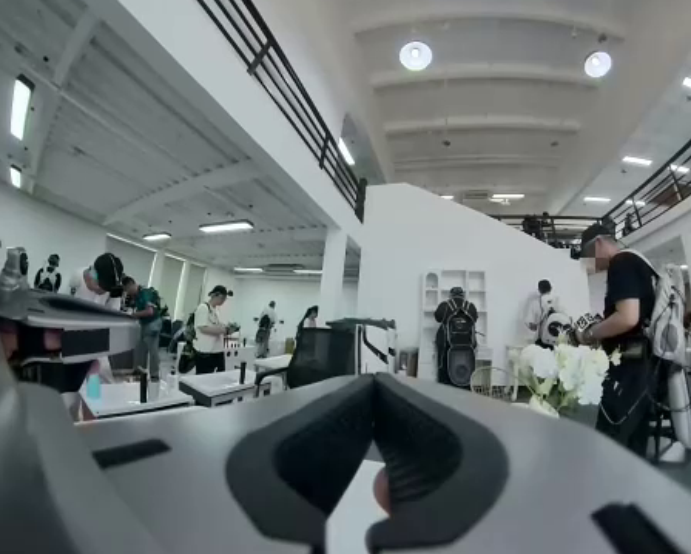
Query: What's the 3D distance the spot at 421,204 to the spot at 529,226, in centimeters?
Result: I'd say 357.6 cm.
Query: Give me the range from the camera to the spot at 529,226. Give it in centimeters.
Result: About 499.3 cm.
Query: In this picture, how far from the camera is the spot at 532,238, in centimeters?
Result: Depth: 330.7 cm.
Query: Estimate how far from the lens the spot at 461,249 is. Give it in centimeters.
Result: The spot at 461,249 sits about 365.0 cm away.
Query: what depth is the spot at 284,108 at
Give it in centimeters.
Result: 235.6 cm or so.
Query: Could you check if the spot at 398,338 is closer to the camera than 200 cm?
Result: no
